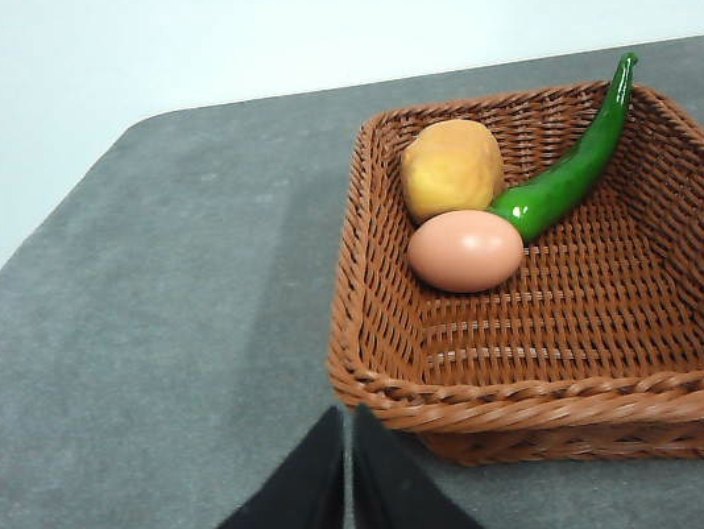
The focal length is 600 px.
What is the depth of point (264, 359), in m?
0.323
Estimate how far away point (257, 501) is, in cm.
8.5
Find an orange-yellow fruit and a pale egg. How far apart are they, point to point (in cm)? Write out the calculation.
Orange-yellow fruit: pixel (452, 166), depth: about 34.2 cm
Pale egg: pixel (466, 251), depth: about 30.2 cm
Difference across the image: about 5.0 cm
Depth difference = 34.2 - 30.2 = 4.0 cm
Total distance = sqrt(difference across the image^2 + depth difference^2) = sqrt(5.0^2 + 4.0^2) = 6.4 cm
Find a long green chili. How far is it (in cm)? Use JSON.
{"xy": [566, 169], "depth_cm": 36.1}
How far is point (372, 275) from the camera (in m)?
0.274
